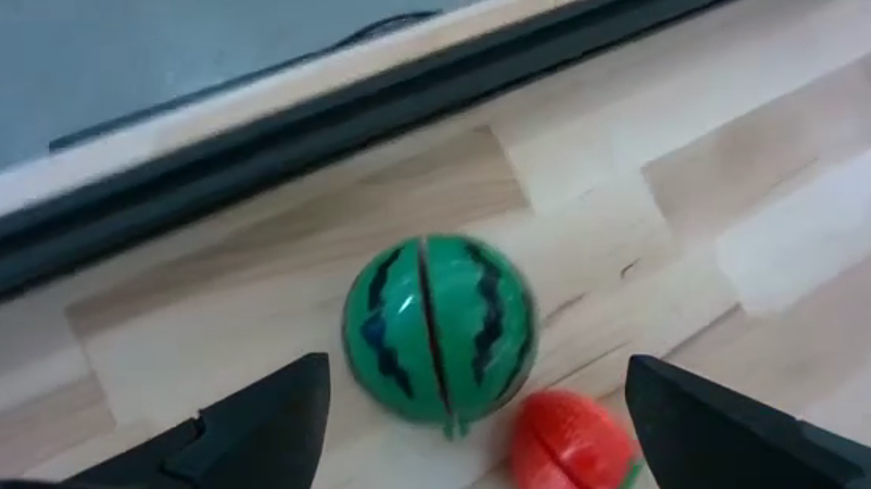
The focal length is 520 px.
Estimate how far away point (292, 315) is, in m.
0.189
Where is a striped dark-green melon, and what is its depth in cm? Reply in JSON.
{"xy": [441, 327], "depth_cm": 14.0}
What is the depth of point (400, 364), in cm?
14.2
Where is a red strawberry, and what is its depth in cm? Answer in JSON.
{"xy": [571, 461], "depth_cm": 16.5}
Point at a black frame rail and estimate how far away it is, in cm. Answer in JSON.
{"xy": [319, 138], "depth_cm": 18.2}
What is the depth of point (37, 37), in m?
1.004
